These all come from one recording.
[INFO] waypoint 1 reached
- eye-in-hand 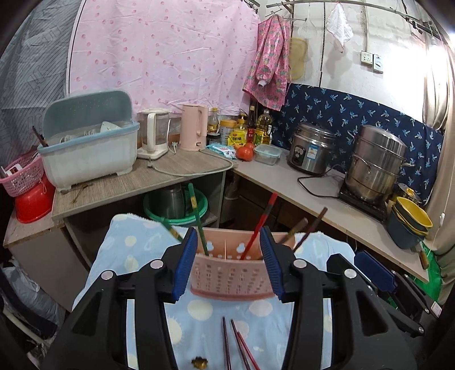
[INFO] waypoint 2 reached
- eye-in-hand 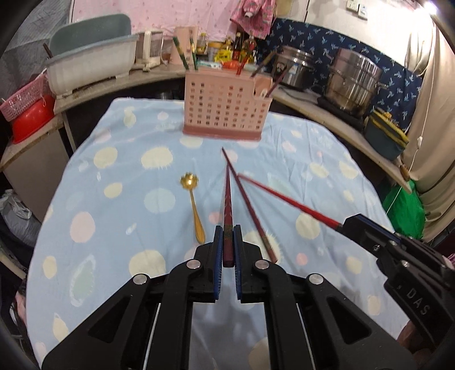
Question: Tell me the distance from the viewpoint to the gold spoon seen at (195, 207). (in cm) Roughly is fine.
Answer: ~25 cm

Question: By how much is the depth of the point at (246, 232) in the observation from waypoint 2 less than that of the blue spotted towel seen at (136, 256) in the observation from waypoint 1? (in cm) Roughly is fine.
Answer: 11 cm

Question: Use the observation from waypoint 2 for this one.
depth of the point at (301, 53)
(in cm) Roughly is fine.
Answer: ~72 cm

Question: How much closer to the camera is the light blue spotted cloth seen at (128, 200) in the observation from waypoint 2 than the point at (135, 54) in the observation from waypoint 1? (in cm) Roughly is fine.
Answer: 32 cm

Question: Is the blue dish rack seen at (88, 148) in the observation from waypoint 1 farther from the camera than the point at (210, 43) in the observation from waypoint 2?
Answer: no

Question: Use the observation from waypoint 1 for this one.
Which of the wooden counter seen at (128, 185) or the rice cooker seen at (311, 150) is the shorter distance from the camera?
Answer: the wooden counter

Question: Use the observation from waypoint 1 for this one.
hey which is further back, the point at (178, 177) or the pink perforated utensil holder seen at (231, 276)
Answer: the point at (178, 177)

